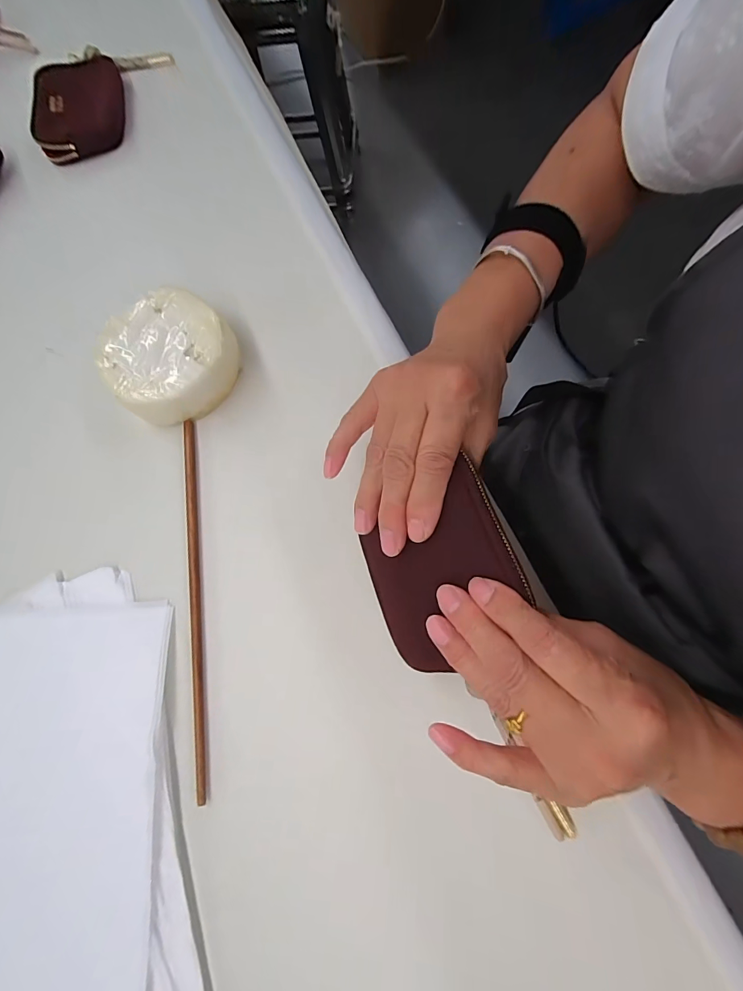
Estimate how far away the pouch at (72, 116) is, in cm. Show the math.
Edge pixels: (78, 59), (78, 162)
Actual size ≈ 10.2 cm
Size in the image = 162 − 59 = 103 px
Focal length ≈ 400 px
Depth = focal length × actual size ÷ size in the image = 400 × 10.2 ÷ 103 = 39.6 cm
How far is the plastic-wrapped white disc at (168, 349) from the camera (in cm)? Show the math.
Edge pixels: (117, 399), (223, 318)
Actual size ≈ 9.9 cm
Size in the image = √((223 − 117)² + (399 − 318)²) = 133 px
Depth = focal length × actual size ÷ size in the image = 400 × 9.9 ÷ 133 = 29.8 cm
